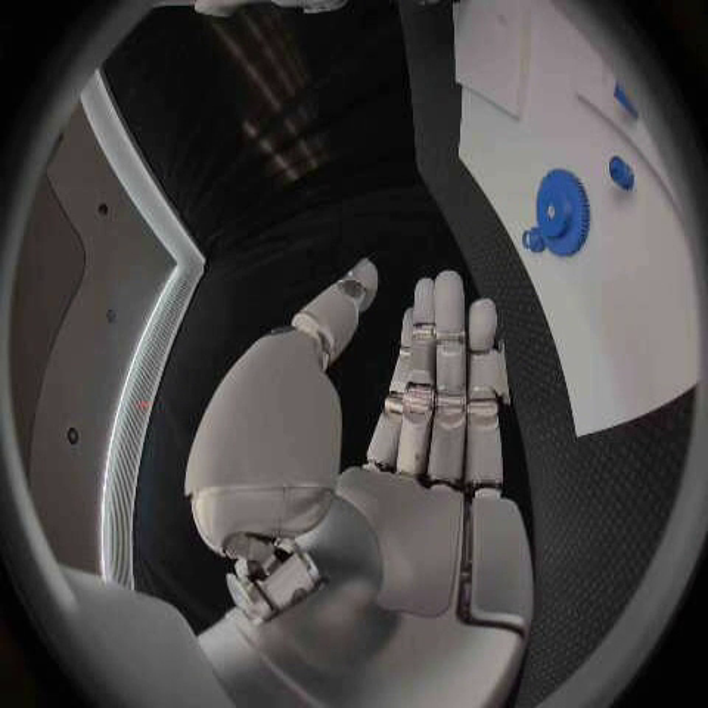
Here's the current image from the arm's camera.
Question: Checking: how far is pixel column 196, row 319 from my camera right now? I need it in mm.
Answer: Approximately 1064mm.

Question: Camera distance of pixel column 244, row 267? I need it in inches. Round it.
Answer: Its depth is about 44in.

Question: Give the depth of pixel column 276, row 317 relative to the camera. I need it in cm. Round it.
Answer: Maybe 89cm.

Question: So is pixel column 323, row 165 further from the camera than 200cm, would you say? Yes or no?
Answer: No.

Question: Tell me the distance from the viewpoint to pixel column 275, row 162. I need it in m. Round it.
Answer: Its depth is about 0.91m.

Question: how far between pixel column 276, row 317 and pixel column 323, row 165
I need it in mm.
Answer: About 783mm apart.

